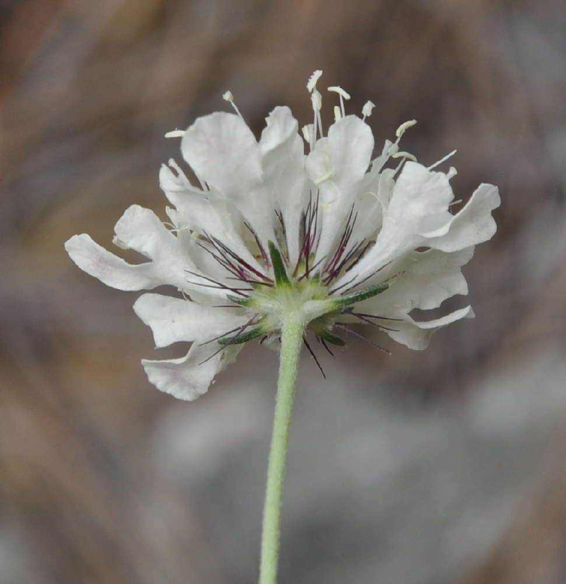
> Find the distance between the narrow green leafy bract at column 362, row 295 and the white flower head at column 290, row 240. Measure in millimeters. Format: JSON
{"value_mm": 7}
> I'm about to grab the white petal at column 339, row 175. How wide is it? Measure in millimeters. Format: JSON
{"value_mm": 4}
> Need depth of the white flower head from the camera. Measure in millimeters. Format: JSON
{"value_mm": 79}
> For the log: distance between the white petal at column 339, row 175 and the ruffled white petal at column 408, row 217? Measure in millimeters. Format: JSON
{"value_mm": 6}
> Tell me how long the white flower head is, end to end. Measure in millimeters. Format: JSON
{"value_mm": 32}
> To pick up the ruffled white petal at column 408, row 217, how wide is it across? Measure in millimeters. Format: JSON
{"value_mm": 6}
